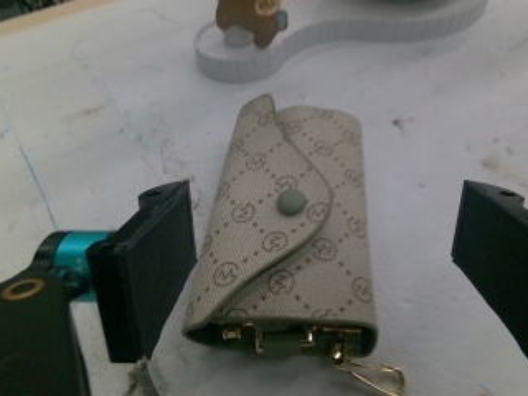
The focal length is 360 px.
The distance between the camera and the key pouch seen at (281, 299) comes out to 11 cm.
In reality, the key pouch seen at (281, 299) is 6 cm wide.
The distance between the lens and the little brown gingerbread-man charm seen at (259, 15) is 20 cm.
